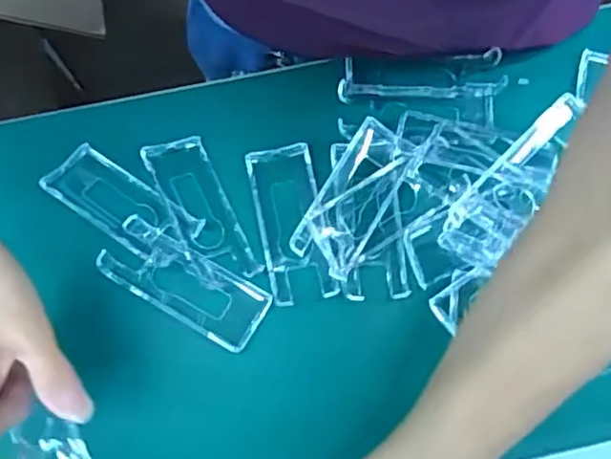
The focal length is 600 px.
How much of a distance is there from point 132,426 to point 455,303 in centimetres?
23.4

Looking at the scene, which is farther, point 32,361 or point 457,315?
point 457,315

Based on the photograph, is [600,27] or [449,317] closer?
[449,317]

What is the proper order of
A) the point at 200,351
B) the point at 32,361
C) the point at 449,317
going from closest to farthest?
1. the point at 32,361
2. the point at 449,317
3. the point at 200,351

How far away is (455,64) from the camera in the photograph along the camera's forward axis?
0.441 m

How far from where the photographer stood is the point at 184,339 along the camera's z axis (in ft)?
1.415

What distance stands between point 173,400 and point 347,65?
26.6cm

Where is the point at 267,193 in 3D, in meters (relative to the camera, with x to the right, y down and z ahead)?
(-0.026, -0.025, 0.414)

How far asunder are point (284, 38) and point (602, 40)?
0.231 m

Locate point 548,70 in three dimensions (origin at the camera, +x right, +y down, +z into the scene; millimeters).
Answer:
(179, -117, 444)

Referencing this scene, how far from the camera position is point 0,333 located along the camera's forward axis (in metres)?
0.284

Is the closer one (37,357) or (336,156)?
(37,357)

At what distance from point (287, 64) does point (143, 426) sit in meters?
0.288

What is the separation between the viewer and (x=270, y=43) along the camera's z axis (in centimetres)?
46.1

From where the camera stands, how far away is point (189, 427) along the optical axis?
1.354 feet

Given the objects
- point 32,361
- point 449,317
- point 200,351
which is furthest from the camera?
point 200,351

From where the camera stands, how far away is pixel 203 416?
0.415 m

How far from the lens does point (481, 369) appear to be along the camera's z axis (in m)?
0.261

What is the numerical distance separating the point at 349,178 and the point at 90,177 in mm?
180

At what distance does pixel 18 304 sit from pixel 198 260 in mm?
129

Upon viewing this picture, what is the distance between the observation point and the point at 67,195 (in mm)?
404

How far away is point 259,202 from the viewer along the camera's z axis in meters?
0.412

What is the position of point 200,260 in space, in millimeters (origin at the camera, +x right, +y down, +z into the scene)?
(-69, 21, 400)
